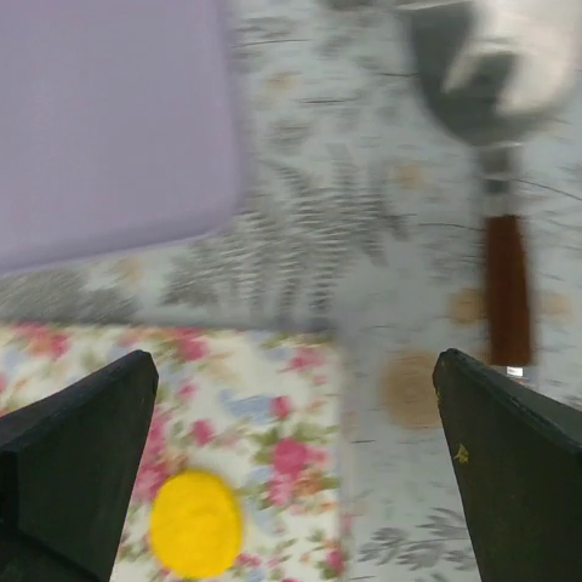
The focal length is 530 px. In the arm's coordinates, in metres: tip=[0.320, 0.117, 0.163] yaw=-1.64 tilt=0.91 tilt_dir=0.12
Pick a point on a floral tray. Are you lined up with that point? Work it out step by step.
Floral tray: at (247, 417)
Going straight down, the gripper lands at: (364, 332)
Gap right in the picture ~ -0.071 m
Gap up in the picture ~ -0.051 m
Picture right, in the arm's axes = (cos(yaw), sin(yaw)) = (cos(-1.64), sin(-1.64)) = (-0.069, -0.998)
Picture up, in the arm's axes = (-sin(yaw), cos(yaw)) = (0.998, -0.069)
Move = gap right * picture right + gap up * picture up = -0.071 * (-0.069, -0.998) + (-0.051) * (0.998, -0.069) = (-0.046, 0.074) m
Target = tip + move = (0.320, 0.117) + (-0.046, 0.074) = (0.274, 0.191) m
Distance to move = sqrt((-0.046)**2 + 0.074**2) = 0.087 m
Lined up (within 0.02 m)? 0.087 >= 0.02, so no
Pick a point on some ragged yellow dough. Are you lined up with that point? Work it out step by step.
Ragged yellow dough: at (194, 515)
Going straight down, the gripper lands at: (364, 332)
Gap right in the picture ~ -0.102 m
Gap up in the picture ~ -0.110 m
Picture right, in the arm's axes = (cos(yaw), sin(yaw)) = (cos(-1.64), sin(-1.64)) = (-0.069, -0.998)
Picture up, in the arm's axes = (-sin(yaw), cos(yaw)) = (0.998, -0.069)
Move = gap right * picture right + gap up * picture up = -0.102 * (-0.069, -0.998) + (-0.110) * (0.998, -0.069) = (-0.103, 0.109) m
Target = tip + move = (0.320, 0.117) + (-0.103, 0.109) = (0.217, 0.226) m
Distance to move = sqrt((-0.103)**2 + 0.109**2) = 0.150 m
Lined up (within 0.02 m)? 0.150 >= 0.02, so no
